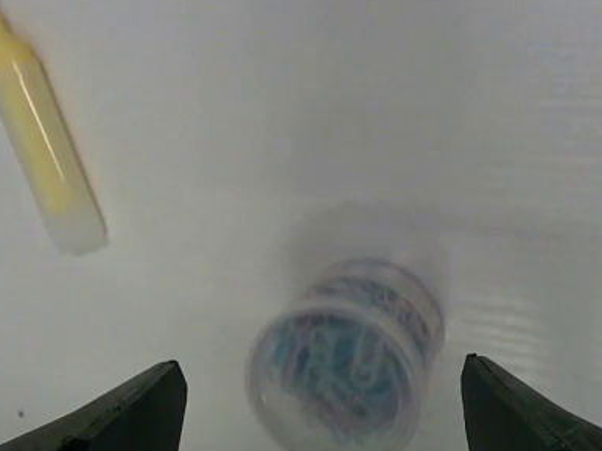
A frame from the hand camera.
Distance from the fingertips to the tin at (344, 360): 0.05 m.
